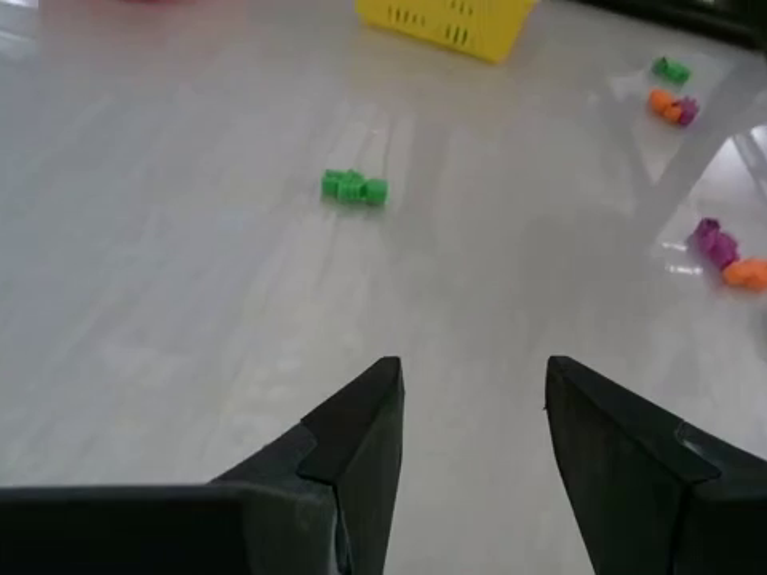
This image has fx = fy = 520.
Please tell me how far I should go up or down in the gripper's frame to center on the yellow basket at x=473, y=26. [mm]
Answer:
Up: 113 millimetres.
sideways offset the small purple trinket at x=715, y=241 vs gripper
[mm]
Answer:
Right: 158 millimetres.
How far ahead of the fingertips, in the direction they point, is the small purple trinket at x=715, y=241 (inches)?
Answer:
7.8 inches.
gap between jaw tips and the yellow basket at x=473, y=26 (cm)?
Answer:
36.5 centimetres.
